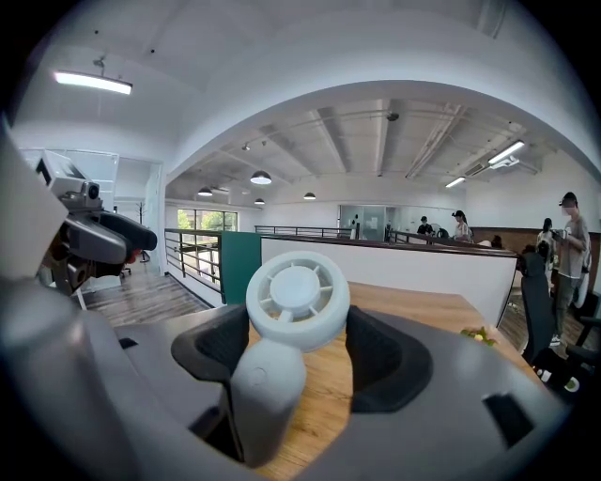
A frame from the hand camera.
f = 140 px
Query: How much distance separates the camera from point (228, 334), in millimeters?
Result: about 61mm
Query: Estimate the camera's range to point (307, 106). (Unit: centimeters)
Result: about 100.9cm
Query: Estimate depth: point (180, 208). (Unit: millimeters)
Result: about 4771mm
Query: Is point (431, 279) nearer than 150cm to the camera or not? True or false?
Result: true
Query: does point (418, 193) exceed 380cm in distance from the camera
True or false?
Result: true
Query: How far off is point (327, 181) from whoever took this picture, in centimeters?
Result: about 633.7cm
